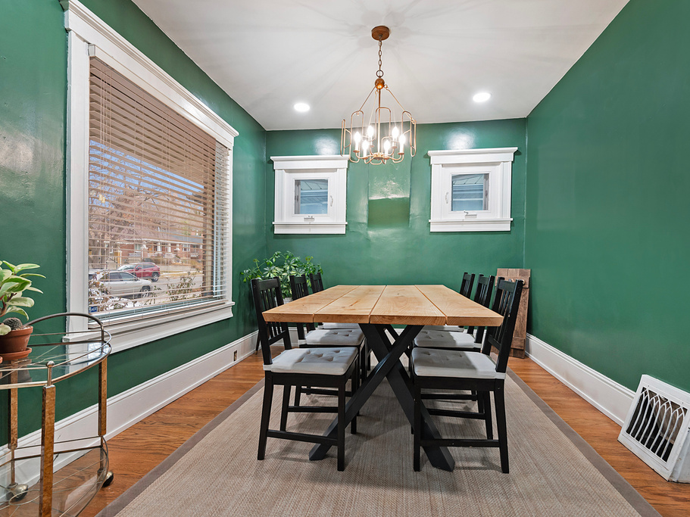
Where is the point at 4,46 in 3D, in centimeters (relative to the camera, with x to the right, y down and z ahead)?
(-144, -90, 158)

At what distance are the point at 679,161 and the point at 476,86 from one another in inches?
76.5

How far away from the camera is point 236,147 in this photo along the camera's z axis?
12.3ft

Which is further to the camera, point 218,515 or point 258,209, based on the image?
point 258,209

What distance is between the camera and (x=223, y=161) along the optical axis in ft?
11.5

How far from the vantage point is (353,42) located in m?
2.69

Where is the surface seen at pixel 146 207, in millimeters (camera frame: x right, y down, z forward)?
(-1307, -339, 2434)

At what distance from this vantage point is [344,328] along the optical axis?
8.91ft

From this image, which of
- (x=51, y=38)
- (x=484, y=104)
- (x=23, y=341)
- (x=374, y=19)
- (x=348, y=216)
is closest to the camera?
(x=23, y=341)

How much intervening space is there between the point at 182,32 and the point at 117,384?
239cm

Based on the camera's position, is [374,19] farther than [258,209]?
No

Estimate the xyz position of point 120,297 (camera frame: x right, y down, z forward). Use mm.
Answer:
(-1354, 238, 2234)

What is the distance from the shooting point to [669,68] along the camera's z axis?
1912mm

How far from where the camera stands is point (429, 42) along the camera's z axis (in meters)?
2.67

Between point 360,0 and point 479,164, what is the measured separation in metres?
2.46

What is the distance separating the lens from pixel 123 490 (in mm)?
1584

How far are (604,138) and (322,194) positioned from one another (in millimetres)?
2867

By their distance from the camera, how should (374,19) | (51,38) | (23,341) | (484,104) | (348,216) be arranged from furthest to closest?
1. (348,216)
2. (484,104)
3. (374,19)
4. (51,38)
5. (23,341)

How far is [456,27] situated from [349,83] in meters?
1.10

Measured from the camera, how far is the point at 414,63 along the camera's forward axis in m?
2.97

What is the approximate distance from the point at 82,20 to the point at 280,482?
2.49 metres

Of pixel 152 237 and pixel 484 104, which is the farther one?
pixel 484 104

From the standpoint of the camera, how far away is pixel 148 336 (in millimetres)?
2408
